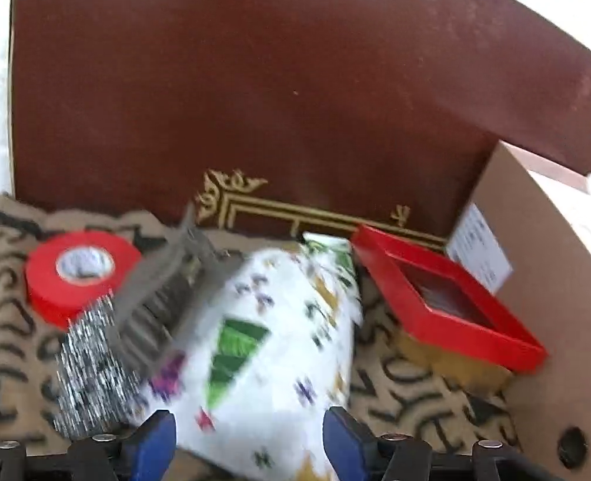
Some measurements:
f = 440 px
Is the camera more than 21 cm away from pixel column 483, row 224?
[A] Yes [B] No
A
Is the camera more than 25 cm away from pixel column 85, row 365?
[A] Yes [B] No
B
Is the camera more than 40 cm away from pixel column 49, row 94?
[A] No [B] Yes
A
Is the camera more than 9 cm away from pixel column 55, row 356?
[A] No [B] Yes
B
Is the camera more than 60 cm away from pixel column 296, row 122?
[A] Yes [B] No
B
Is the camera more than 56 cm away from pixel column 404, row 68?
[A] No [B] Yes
A
